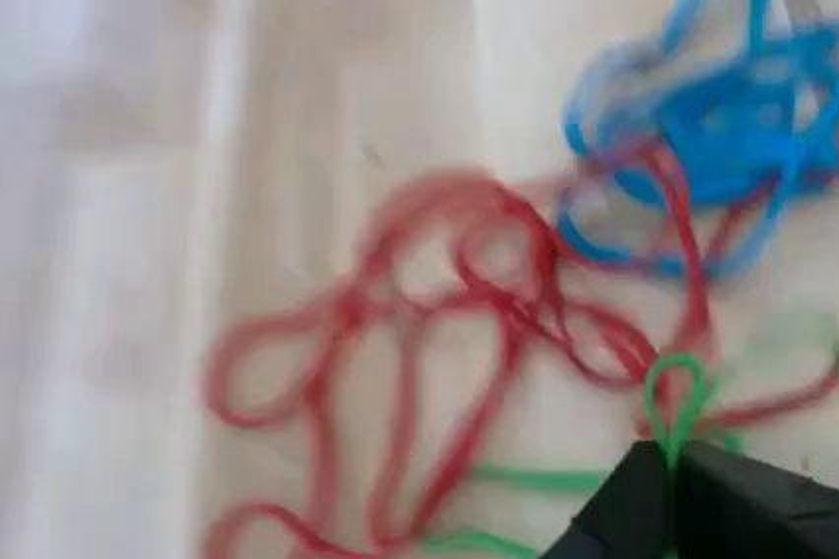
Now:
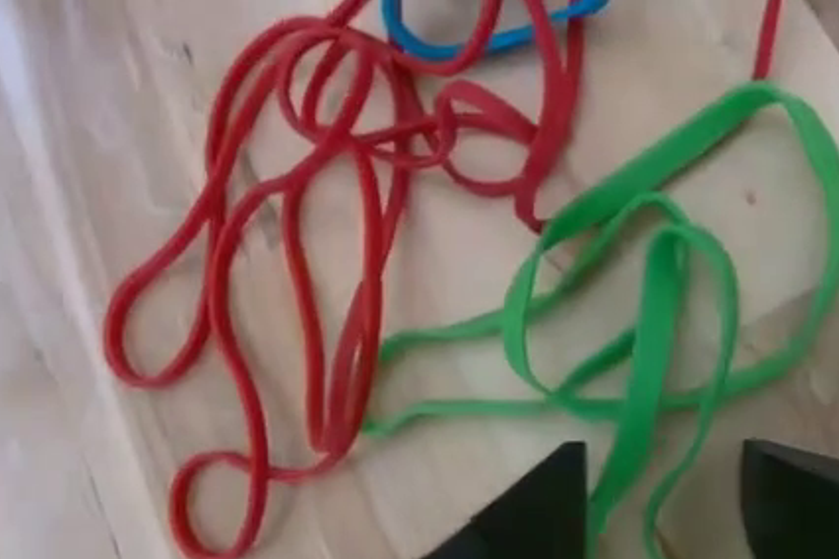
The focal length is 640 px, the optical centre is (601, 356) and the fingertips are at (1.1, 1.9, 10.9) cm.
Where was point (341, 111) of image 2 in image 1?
[497, 274]
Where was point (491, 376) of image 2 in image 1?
[549, 531]
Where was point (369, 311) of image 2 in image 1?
[461, 444]
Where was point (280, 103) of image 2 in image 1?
[446, 246]
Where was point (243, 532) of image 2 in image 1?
out of view
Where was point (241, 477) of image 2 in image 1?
[287, 537]
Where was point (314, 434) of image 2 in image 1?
[369, 527]
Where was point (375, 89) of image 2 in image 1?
[526, 261]
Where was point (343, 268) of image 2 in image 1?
[452, 388]
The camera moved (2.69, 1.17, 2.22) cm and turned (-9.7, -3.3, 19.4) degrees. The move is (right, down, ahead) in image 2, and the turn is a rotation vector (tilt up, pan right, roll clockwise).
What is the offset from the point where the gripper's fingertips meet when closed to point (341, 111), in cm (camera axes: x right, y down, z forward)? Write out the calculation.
Match in image 1: (497, 274)
Lens distortion: small
With the camera's turn undone = (497, 274) rotated by (9.7, 3.3, -19.4) degrees = (491, 198)
Parallax in x = 491 - 341 = 150 px
Pixels from centre = 491 - 601 = -110 px
Depth = (focal length · move right - pixels from centre · move ahead) / parallax = (640 · 2.69 - (-110) · 2.22) / 150 = (1721.6 - (-244.2)) / 150 = 1965.8 / 150 = 13.1 cm
Right of the camera = (x - centre x) · depth / focal length = (341 - 601) · 13.1 / 640 = -5.3 cm
Down from the camera = (y - centre y) · depth / focal length = (111 - 356) · 13.1 / 640 = -5.0 cm
From the fingertips = (right, down, depth) - fingertips = (-5.3, -5.0, 13.1) - (1.1, 1.9, 10.9) = (-6.4, -6.9, 2.2) cm
Would closing now pinch that exact spot? no
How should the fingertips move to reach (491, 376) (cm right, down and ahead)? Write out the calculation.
Match in image 1: (549, 531)
Lens distortion: small
With the camera's turn undone = (549, 531) rotated by (9.7, 3.3, -19.4) degrees = (628, 421)
Parallax in x = 628 - 491 = 137 px
Pixels from centre = 628 - 601 = 27 px
Depth = (focal length · move right - pixels from centre · move ahead) / parallax = (640 · 2.69 - 27 · 2.22) / 137 = (1721.6 - 59.94) / 137 = 1661.66 / 137 = 12.1 cm
Right of the camera = (x - centre x) · depth / focal length = (491 - 601) · 12.1 / 640 = -2.1 cm
Down from the camera = (y - centre y) · depth / focal length = (376 - 356) · 12.1 / 640 = 0.4 cm
From the fingertips = (right, down, depth) - fingertips = (-2.1, 0.4, 12.1) - (1.1, 1.9, 10.9) = (-3.2, -1.5, 1.2) cm
Would closing now pinch that exact spot? no
